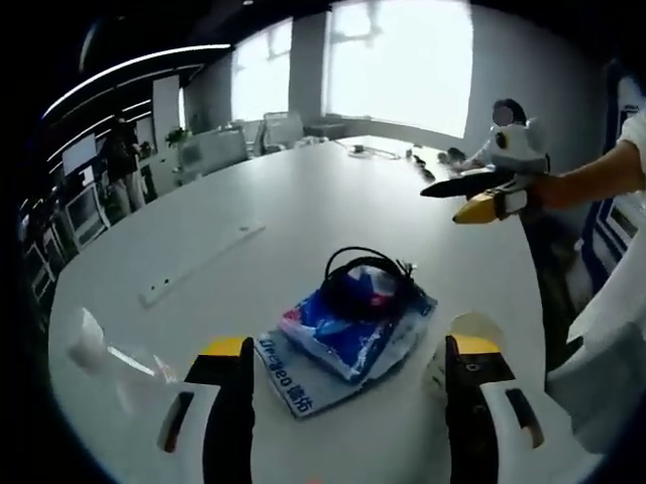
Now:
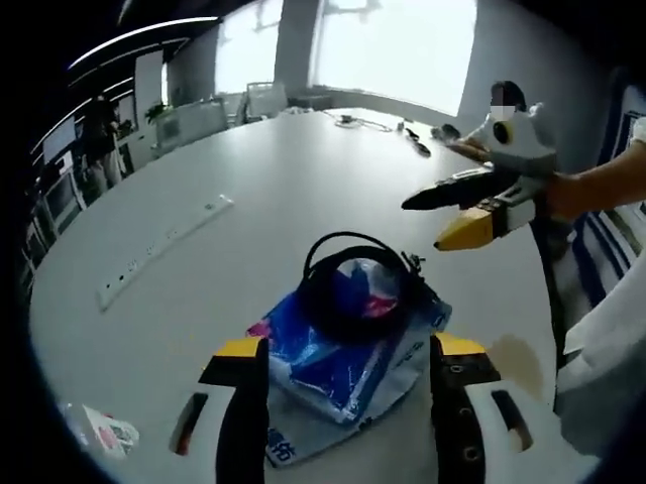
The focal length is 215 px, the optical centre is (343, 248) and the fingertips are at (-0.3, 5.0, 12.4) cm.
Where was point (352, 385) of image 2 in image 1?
[359, 351]
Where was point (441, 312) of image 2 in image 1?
[427, 304]
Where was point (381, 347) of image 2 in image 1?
[382, 325]
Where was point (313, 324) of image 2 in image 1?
[332, 309]
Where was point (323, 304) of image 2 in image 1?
[339, 296]
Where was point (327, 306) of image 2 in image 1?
[342, 296]
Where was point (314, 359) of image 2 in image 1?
[332, 332]
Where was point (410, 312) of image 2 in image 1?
[404, 303]
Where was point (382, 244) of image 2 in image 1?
[383, 256]
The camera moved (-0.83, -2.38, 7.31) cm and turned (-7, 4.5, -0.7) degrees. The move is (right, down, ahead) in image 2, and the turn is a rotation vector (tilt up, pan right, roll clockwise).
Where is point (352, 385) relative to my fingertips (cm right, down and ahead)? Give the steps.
In image 1: (359, 351)
Lens distortion: too large to triangulate
Estimated depth ≈ 13.8 cm
Right of the camera ≈ 0.7 cm
Down from the camera ≈ 10.4 cm
From the fingertips = (right, down, depth) - fingertips = (0.7, 10.4, 13.8) - (-0.3, 5.0, 12.4) = (1.0, 5.4, 1.4) cm
Would closing now pinch that exact spot? no
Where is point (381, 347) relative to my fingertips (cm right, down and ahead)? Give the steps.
In image 1: (382, 325)
Lens distortion: small
With the camera's turn undone = (382, 325) rotated by (7, -4.5, 0.7) degrees = (363, 296)
Disparity in y = 296 - 347 = -51 px
Pixels from centre = 296 - 248 = 48 px
Depth = (focal length · move down - pixels from centre · move ahead) / disparity = (215 · (-2.38) - 48 · 7.31) / (-51) = (-511.7 - 350.88) / (-51) = -862.58 / (-51) = 16.9 cm
Right of the camera ≈ 3.3 cm
Down from the camera ≈ 8.5 cm
From the fingertips = (right, down, depth) - fingertips = (3.3, 8.5, 16.9) - (-0.3, 5.0, 12.4) = (3.6, 3.5, 4.5) cm
Would closing now pinch that exact spot? no
